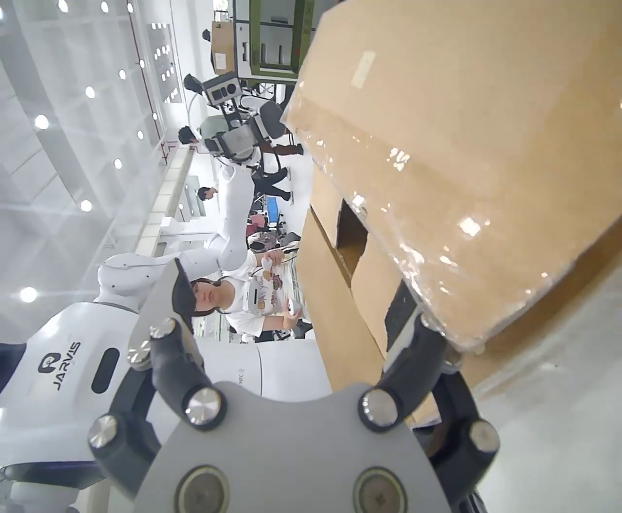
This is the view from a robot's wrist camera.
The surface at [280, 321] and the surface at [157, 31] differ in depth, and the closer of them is the surface at [280, 321].
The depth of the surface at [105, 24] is 4.27 metres.
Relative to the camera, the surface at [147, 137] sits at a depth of 5.78 metres.
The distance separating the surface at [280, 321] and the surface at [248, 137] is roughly 1.03 metres.
